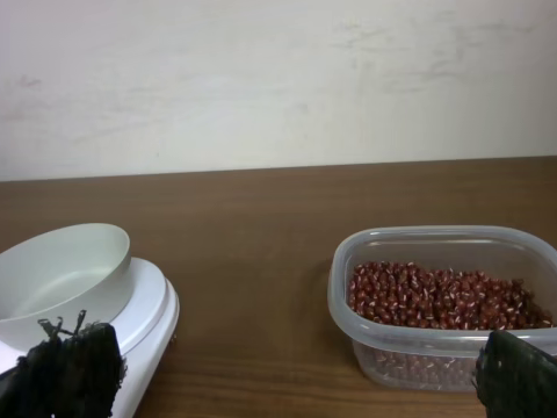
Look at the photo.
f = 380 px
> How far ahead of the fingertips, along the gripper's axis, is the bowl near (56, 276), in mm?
212 mm
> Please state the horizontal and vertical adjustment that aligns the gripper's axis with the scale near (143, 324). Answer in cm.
13 cm to the left, then 14 cm down
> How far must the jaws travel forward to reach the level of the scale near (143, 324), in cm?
16 cm
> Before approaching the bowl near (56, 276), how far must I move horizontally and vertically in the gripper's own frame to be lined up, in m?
0.23 m to the left, then 0.13 m down
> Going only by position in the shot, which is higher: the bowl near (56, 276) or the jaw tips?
the bowl near (56, 276)
